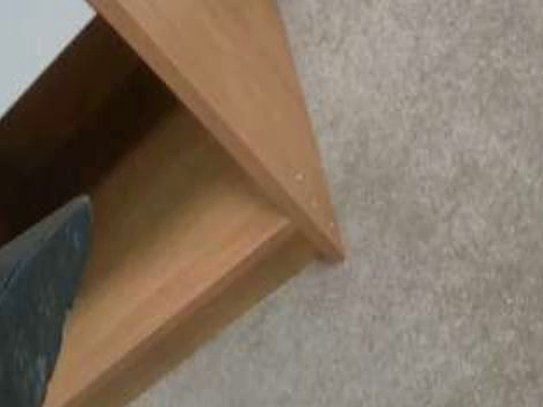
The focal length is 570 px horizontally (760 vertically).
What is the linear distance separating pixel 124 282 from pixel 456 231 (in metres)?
0.319

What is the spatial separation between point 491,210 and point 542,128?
66mm

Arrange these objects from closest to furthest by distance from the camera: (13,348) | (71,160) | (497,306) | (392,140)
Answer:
(13,348)
(497,306)
(392,140)
(71,160)

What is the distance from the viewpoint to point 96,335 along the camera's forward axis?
56.7 centimetres

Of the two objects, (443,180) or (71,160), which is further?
(71,160)

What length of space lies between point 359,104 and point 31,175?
454 mm

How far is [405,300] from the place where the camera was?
1.520 feet

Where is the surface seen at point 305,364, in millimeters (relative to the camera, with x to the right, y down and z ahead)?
(30, 103, 498)

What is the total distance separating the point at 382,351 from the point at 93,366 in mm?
279

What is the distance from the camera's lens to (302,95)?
2.031 ft

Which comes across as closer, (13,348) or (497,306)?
(13,348)

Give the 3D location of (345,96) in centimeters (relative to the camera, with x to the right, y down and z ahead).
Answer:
(7.7, -8.4, 58.4)

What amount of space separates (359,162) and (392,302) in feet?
0.383

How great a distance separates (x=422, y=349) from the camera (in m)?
0.439

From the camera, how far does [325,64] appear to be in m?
0.619

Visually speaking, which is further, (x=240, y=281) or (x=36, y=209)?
(x=36, y=209)

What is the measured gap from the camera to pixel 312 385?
19.15 inches

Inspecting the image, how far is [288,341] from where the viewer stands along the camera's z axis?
0.515 meters

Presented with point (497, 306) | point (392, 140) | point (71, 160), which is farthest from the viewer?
point (71, 160)

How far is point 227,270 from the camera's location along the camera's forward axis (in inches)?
19.68

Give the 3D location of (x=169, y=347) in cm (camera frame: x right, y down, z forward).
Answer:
(-9.9, 10.5, 56.8)

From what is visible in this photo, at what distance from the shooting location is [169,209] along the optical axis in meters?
0.574

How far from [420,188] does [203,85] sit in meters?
0.215
